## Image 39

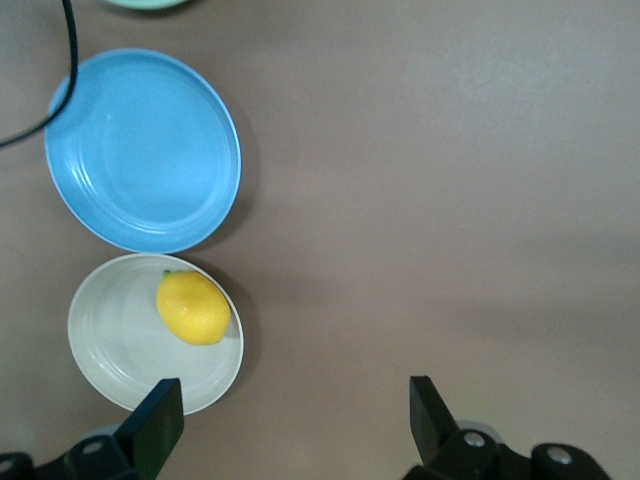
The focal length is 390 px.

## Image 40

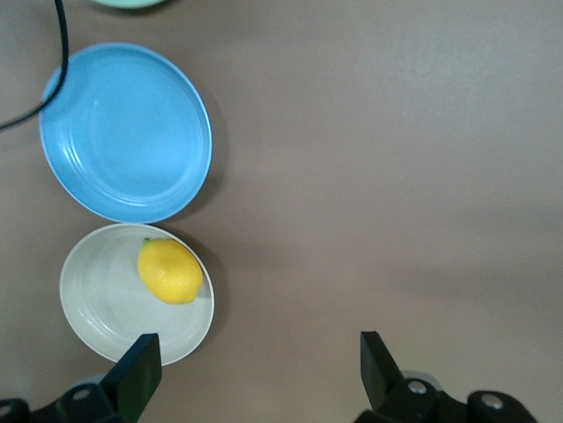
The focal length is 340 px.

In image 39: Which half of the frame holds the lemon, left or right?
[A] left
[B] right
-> [A]
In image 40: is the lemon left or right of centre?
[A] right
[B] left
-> [B]
